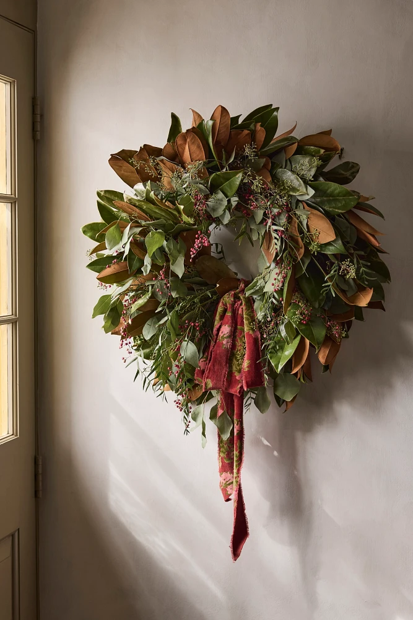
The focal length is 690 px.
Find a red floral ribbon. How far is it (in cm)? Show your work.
Position in the image: (233, 381)
Endpoints: (233, 557), (240, 282)
Size in the image = √((240 - 233)² + (557 - 282)²) = 275 px
Physical size ≈ 52.0 cm
Depth = focal length · physical size / size in the image = 690 · 52.0 / 275 = 130.5 cm
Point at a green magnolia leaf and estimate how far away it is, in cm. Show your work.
Position in the image: (332, 197)
Endpoints: (308, 183), (354, 205)
Size in the image = √((354 - 308)² + (205 - 183)²) = 51 px
Physical size ≈ 8.9 cm
Depth = focal length · physical size / size in the image = 690 · 8.9 / 51 = 120.4 cm
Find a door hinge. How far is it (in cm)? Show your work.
Position in the image: (36, 118)
Endpoints: (35, 97), (36, 139)
Size in the image = √((36 - 35)² + (139 - 97)²) = 42 px
Physical size ≈ 9.9 cm
Depth = focal length · physical size / size in the image = 690 · 9.9 / 42 = 162.6 cm
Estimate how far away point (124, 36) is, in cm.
152.3
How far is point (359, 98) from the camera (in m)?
1.340
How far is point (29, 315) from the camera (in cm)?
161.4
